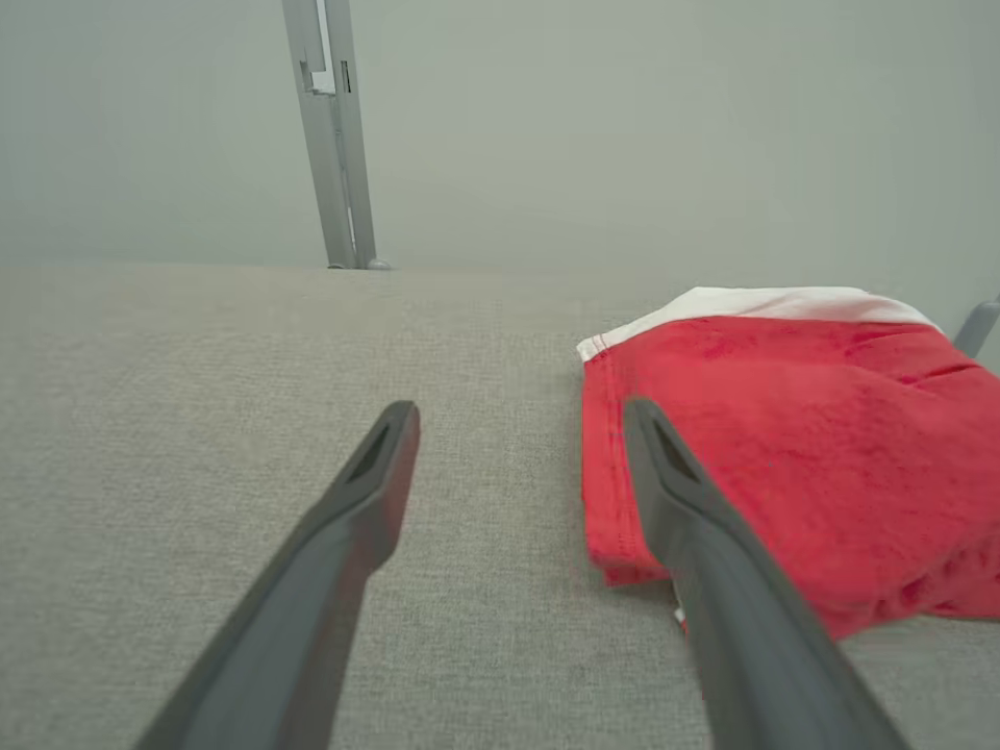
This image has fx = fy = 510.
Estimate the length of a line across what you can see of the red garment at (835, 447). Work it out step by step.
Real size ≈ 13.9 cm
Edges: (831, 319), (843, 636)
Size in pixels = sqrt((843 - 831)^2 + (636 - 319)^2) = 317 px
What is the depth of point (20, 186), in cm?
64.1
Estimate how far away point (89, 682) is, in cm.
17.1
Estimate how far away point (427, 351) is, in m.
0.325
